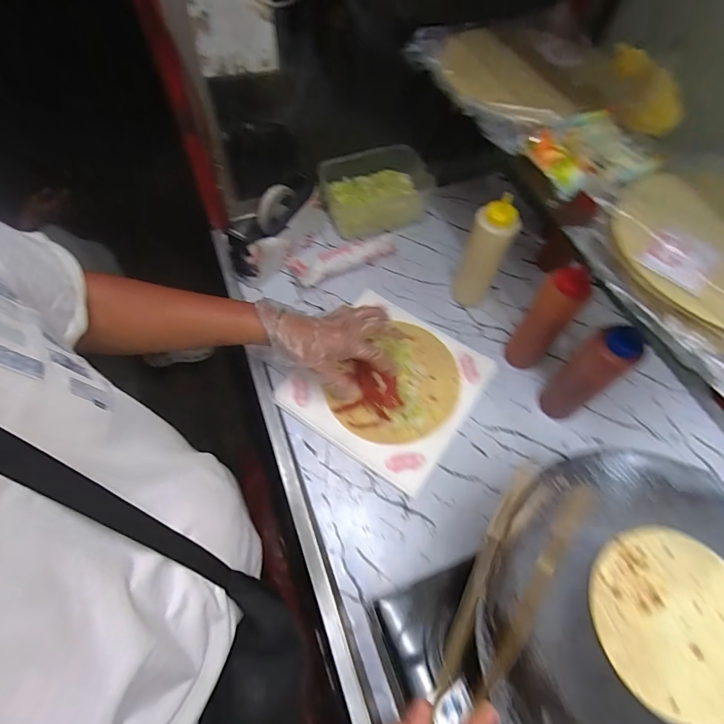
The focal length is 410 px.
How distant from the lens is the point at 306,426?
601 mm

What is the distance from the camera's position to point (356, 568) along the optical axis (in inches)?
20.06

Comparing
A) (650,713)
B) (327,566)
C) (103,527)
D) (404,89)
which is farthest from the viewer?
(404,89)

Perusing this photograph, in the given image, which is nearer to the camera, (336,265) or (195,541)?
(195,541)

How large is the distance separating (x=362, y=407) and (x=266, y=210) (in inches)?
15.27

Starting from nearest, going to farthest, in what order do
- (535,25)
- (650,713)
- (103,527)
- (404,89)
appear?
(103,527) < (650,713) < (535,25) < (404,89)

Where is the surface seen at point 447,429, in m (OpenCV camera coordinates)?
(0.127, 0.100, 0.607)

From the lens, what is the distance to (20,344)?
0.252 m

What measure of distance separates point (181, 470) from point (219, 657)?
0.601 feet

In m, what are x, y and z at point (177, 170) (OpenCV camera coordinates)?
(-0.326, -0.339, 0.721)

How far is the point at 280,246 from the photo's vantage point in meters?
0.709

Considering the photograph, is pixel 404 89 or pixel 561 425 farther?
pixel 404 89

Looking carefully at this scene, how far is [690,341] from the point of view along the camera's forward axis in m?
0.362

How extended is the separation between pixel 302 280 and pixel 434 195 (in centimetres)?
33.2

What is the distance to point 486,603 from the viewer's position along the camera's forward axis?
1.233ft

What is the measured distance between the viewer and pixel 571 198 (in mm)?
465

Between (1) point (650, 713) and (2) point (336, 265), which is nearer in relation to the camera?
(1) point (650, 713)

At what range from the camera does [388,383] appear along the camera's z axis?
0.617m

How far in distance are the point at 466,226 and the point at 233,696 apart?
0.809m

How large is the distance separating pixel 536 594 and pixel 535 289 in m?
0.517

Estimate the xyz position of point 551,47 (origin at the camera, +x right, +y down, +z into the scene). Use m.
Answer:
(0.285, -0.471, 0.611)

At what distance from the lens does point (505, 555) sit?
391mm

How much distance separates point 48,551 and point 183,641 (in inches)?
6.28
